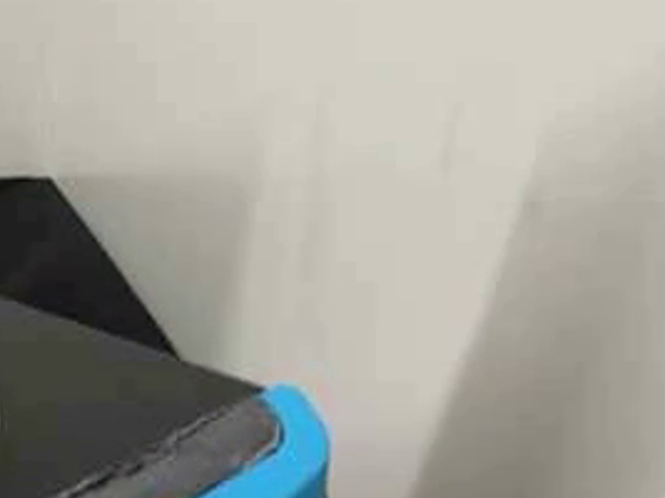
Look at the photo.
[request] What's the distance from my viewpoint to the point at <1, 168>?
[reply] Depth: 96.3 cm.
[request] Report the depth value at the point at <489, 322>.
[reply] I'd say 42.6 cm.
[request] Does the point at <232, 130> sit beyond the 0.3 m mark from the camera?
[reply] yes
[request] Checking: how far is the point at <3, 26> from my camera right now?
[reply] It's 92.4 cm away.
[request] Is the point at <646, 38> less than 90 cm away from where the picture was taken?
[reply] yes
